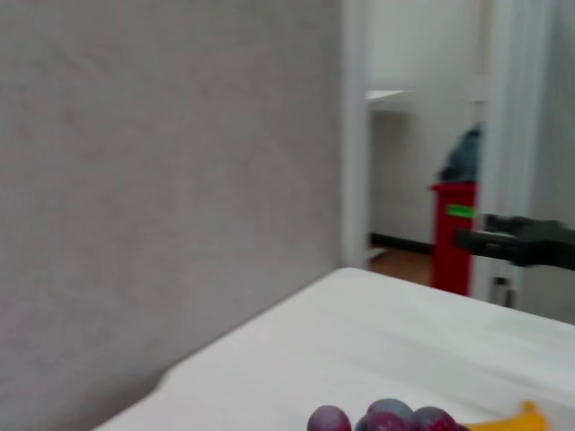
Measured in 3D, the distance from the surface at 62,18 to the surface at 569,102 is 1264 millimetres.
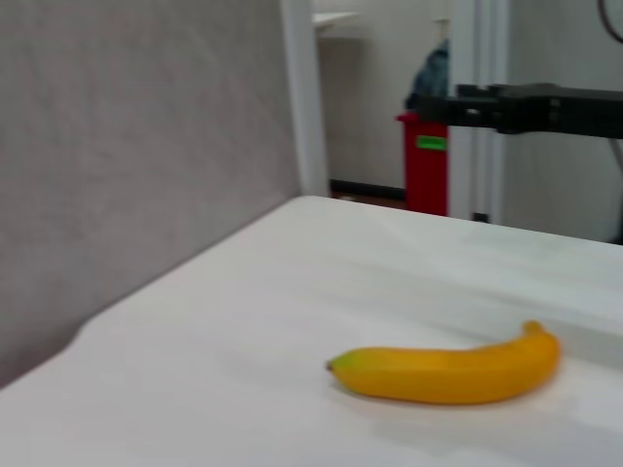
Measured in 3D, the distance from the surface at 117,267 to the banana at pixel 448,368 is 354 millimetres.
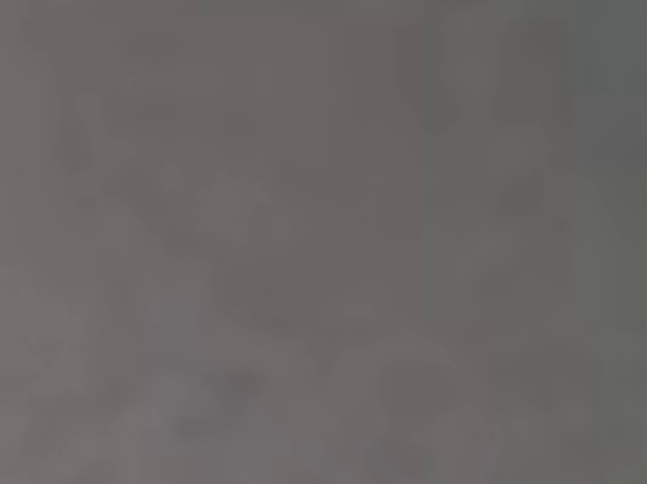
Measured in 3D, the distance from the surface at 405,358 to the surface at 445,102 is 88 millimetres.
